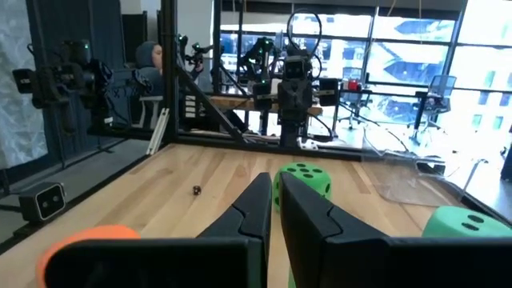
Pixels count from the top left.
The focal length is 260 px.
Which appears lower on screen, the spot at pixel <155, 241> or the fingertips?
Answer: the spot at pixel <155, 241>
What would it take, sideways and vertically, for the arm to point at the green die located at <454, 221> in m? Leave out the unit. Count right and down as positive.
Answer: (0.237, 0.149)
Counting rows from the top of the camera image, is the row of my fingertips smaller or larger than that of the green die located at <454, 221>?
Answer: smaller
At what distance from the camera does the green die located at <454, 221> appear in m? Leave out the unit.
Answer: 0.321
